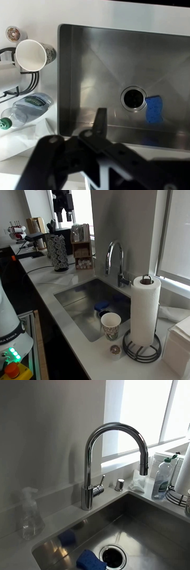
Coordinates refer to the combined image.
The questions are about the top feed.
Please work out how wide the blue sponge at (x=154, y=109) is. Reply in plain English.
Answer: Probably around 2.7 inches.
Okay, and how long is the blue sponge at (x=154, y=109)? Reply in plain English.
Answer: Around 4.9 inches, longest side.
